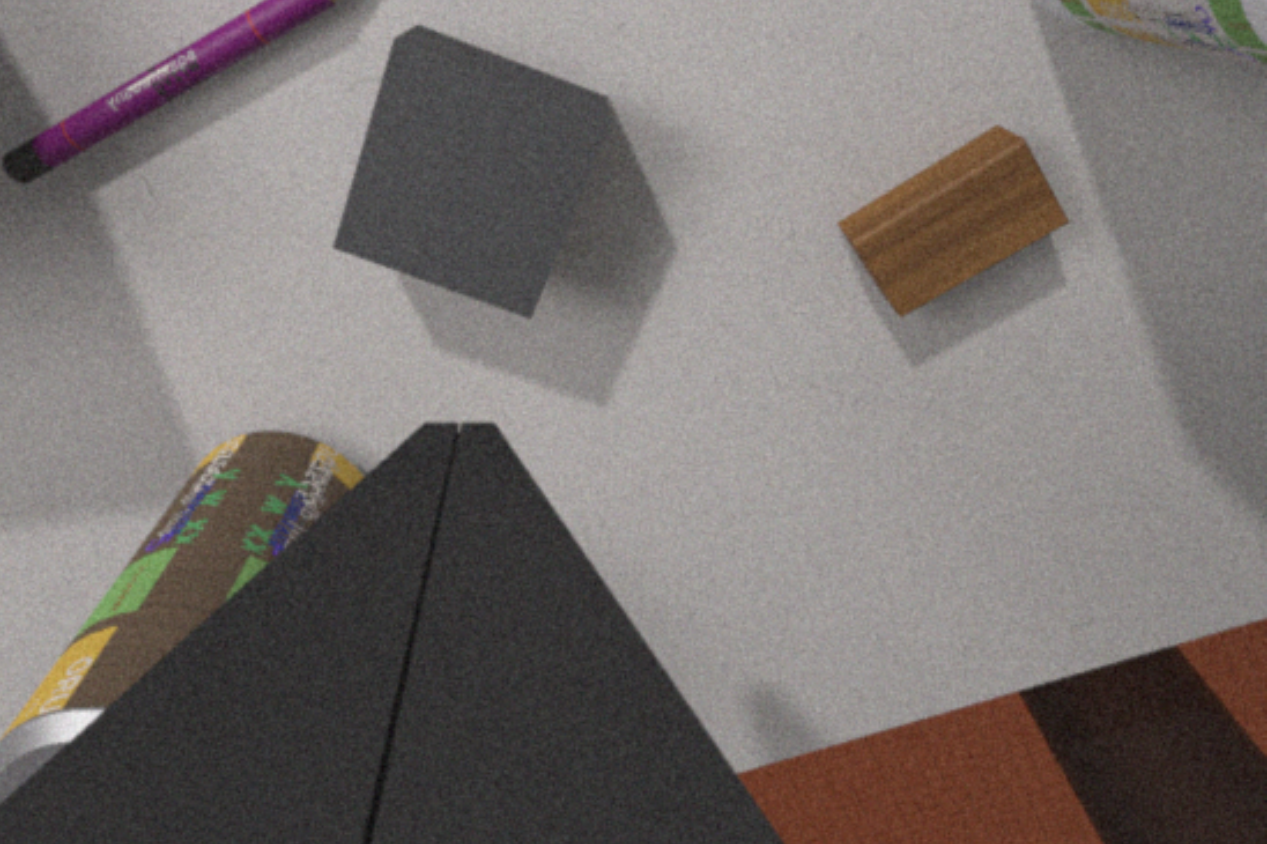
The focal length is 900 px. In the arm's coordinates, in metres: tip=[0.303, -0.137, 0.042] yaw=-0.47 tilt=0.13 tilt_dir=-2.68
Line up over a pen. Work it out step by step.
Pen: at (181, 70)
Where the gripper would land: (508, 249)
Gap right in the picture ≈ -0.090 m
Gap up in the picture ≈ 0.043 m
Picture right, in the arm's axes = (cos(yaw), sin(yaw)) = (cos(-0.47), sin(-0.47)) = (0.892, -0.453)
Picture up, in the arm's axes = (-sin(yaw), cos(yaw)) = (0.453, 0.892)
Move = gap right × picture right + gap up × picture up = -0.090 × (0.892, -0.453) + 0.043 × (0.453, 0.892) = (-0.061, 0.079) m
New position = tip + move = (0.303, -0.137) + (-0.061, 0.079) = (0.242, -0.058) m
Distance to move = √((-0.061)² + 0.079²) = 0.100 m
Lined up already (within 0.02 m)? 0.100 ≥ 0.02, so no
